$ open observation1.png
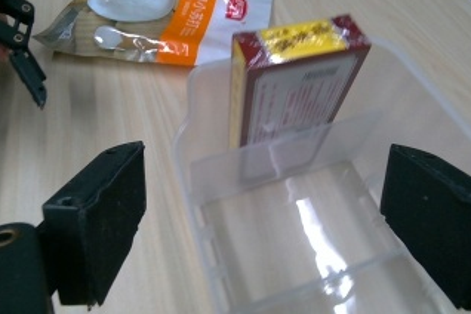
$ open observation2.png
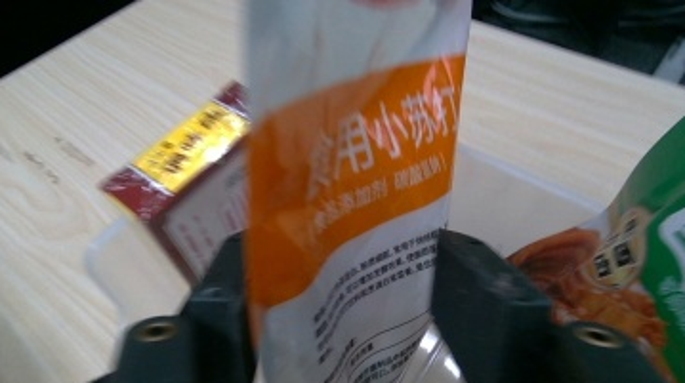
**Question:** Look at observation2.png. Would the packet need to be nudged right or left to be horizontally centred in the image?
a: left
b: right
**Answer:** a

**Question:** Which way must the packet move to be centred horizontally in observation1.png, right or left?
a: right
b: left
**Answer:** a

